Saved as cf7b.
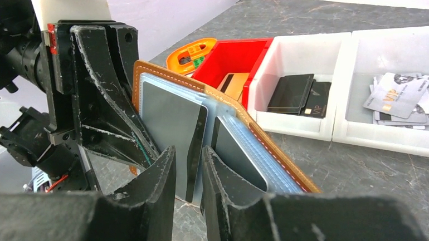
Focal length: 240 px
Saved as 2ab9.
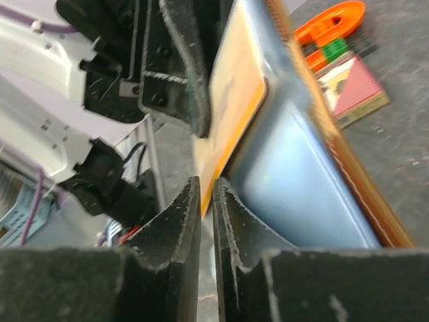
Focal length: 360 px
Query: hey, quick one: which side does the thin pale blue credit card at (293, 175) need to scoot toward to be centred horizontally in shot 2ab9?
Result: left
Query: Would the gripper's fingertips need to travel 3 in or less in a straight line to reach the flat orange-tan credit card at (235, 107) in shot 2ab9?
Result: yes
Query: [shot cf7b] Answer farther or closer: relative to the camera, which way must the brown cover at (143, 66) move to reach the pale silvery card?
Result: farther
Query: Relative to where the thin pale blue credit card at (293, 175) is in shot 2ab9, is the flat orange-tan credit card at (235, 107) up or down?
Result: up
